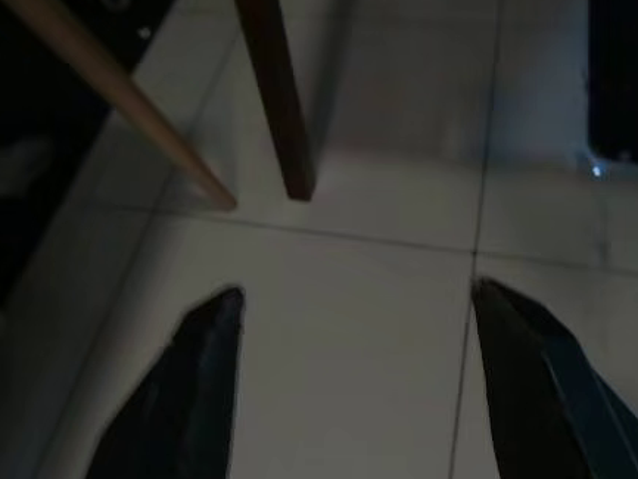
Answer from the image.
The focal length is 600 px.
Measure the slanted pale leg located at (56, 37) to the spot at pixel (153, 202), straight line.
Around 44.1 centimetres, point to point.
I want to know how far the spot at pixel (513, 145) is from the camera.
103.8 centimetres or so.
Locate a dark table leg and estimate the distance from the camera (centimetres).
(260, 37), 73.2 centimetres
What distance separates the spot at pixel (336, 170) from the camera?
Close to 105.2 centimetres.
